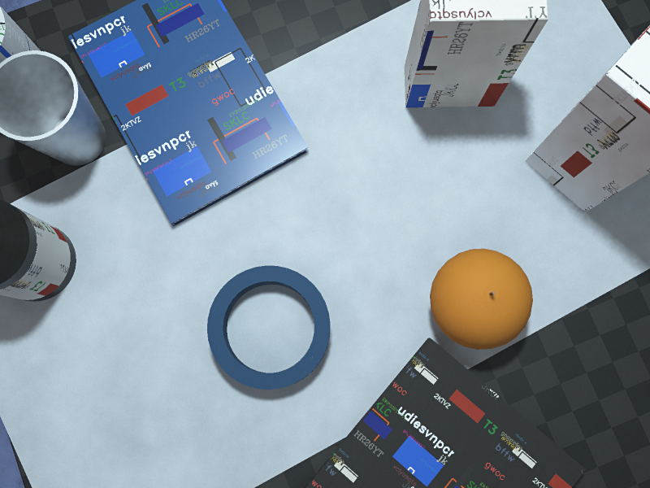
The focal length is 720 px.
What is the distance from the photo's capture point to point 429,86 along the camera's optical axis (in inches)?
23.98

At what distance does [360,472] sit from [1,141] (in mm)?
431

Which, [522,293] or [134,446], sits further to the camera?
[134,446]

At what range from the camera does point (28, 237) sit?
53.8 centimetres

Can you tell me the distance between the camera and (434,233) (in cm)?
63.9

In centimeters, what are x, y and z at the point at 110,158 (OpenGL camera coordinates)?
(-19.4, 7.7, -65.3)

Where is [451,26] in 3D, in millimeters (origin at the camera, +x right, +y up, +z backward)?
(88, 151, -502)

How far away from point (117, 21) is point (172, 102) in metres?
0.094

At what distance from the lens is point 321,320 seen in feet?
1.976

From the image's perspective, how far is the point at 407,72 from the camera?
63.8 cm

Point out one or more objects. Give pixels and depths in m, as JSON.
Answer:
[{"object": "box", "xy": [469, 50], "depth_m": 0.540}]

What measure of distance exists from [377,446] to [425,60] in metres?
0.311

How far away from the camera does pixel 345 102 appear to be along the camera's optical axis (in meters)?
0.660

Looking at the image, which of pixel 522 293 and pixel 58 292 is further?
pixel 58 292

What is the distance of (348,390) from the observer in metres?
0.616

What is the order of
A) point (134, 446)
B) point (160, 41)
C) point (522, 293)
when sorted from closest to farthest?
point (522, 293) < point (134, 446) < point (160, 41)

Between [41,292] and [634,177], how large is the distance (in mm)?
476

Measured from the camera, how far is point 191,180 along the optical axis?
0.636 metres
